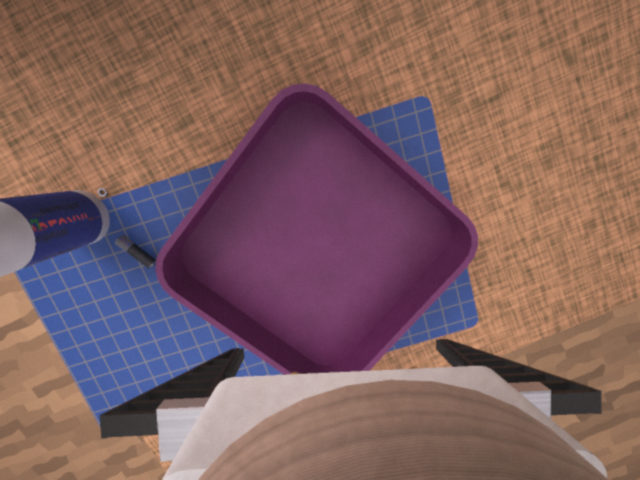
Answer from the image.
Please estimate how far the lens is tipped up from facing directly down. 13°
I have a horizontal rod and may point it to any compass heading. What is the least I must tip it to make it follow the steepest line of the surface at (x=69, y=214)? 90°
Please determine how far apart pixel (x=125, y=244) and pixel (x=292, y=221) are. 208 mm
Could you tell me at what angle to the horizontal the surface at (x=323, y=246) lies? 0°
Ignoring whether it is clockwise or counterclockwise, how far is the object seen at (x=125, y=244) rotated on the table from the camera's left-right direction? 41°
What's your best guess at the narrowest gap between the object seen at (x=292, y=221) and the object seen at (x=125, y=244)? 24 mm
